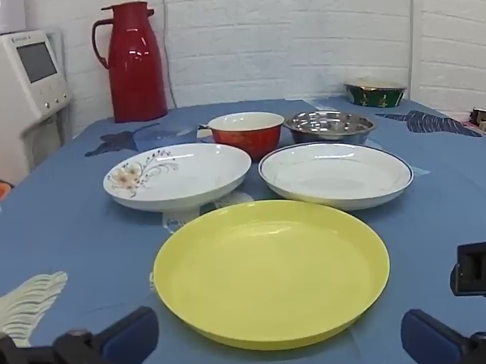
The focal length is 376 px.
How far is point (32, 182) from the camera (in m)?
0.503
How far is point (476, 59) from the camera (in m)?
0.988
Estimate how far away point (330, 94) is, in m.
0.984
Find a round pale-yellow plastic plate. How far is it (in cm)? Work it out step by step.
Pixel: (270, 271)
Edge pixels: (151, 275), (388, 275)
Apparent size = 388 - 151 = 237 px
Physical size ≈ 17.7 cm
Depth = focal length · physical size / apparent size = 376 · 17.7 / 237 = 28.1 cm
